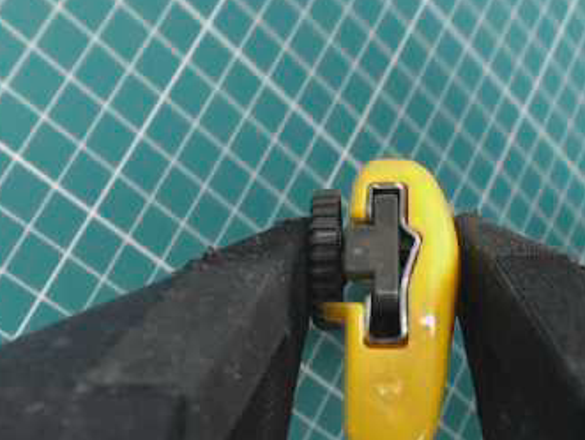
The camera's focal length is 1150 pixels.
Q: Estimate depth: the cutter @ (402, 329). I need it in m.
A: 0.132 meters
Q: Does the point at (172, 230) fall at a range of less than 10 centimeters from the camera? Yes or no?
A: no
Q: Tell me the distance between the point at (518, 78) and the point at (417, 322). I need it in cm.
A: 16.3 centimeters
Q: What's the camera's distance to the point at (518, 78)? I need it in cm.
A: 28.4 centimeters
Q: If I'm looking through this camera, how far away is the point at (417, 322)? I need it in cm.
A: 13.4 centimeters
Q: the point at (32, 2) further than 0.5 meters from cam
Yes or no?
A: no
